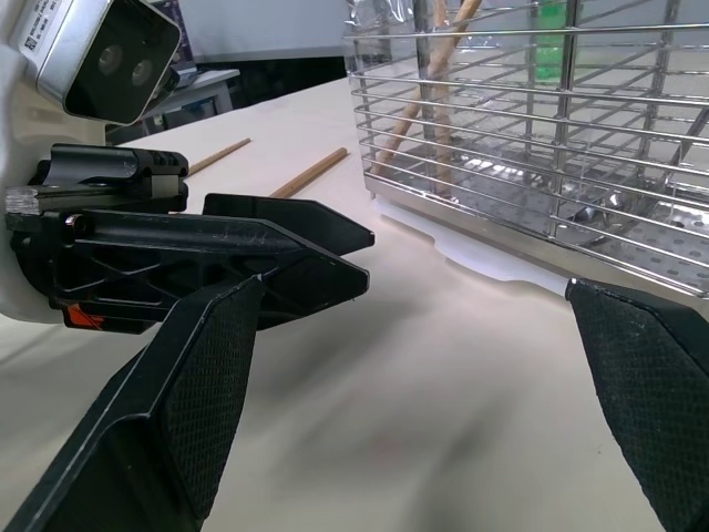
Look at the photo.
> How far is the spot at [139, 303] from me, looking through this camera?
112 mm
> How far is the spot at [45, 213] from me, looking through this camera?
103 mm
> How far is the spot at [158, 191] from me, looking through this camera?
147 mm
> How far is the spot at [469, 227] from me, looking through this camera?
236 mm
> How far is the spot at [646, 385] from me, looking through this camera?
73 mm
